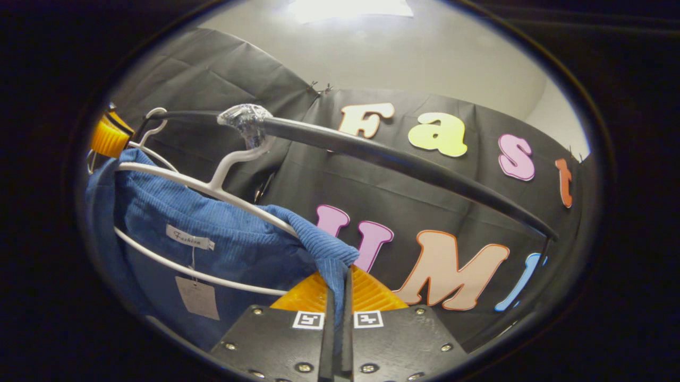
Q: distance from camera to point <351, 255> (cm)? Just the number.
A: 13.4
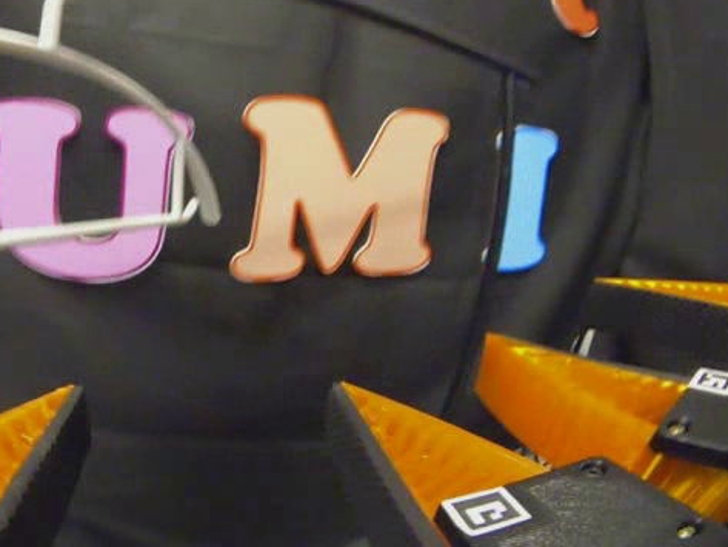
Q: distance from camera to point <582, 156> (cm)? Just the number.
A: 79.7
